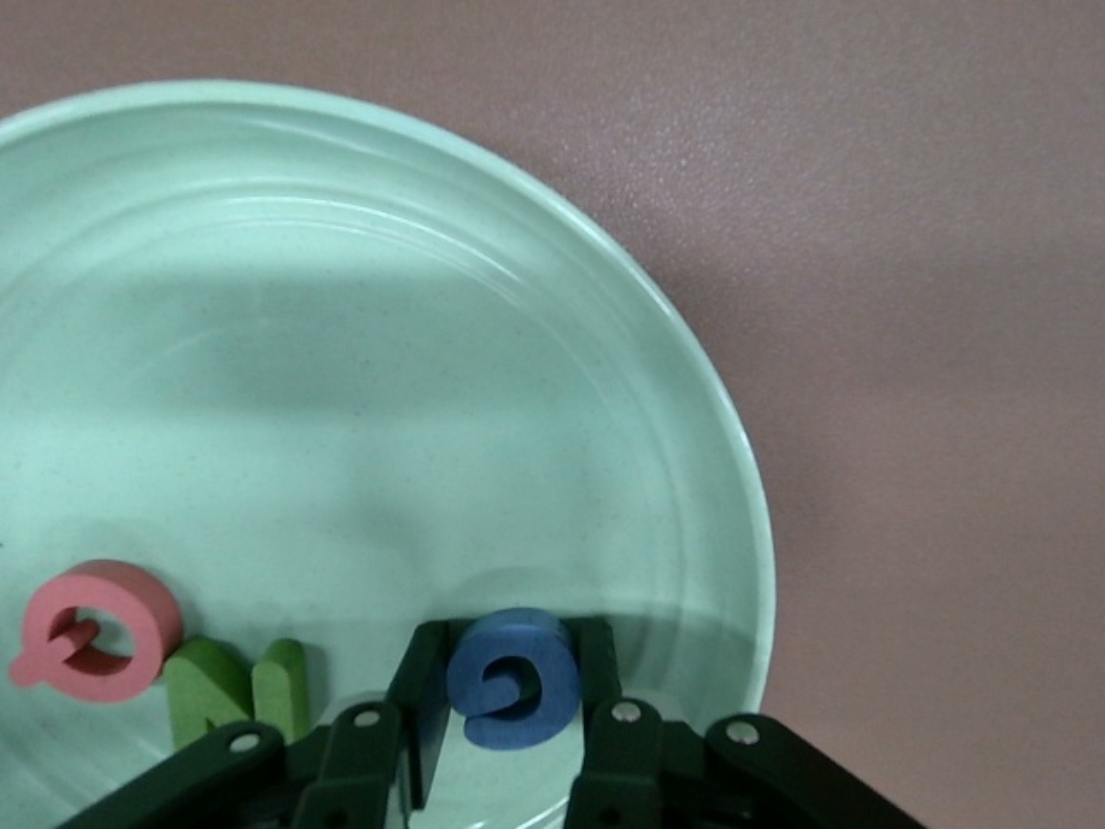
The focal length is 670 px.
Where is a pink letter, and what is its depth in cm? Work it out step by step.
Location: (95, 631)
Opposite edges: (84, 699), (116, 561)
Apparent size = √((116 - 84)² + (699 - 561)²) = 142 px
Real size ≈ 3.3 cm
Depth = focal length · real size / apparent size = 670 · 3.3 / 142 = 15.6 cm
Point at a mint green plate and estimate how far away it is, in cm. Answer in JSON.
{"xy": [432, 344], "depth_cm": 13.9}
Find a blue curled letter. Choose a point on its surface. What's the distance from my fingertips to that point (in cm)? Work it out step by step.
Where the fingertips would meet: pixel (512, 660), depth ≈ 16.4 cm
Blue curled letter: pixel (508, 676), depth ≈ 15.0 cm
Ahead = object depth - fingertip depth = 15.0 - 16.4 = -1.4 cm
Right of the fingertips ≈ 0.0 cm
Down from the fingertips ≈ -0.1 cm
Straight-line distance = √(ahead² + right² + down²) = √((-1.4)² + 0.0² + (-0.1)²) = 1.4 cm
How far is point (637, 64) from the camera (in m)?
0.131
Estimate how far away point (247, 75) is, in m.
0.131
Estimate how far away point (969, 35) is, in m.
0.130
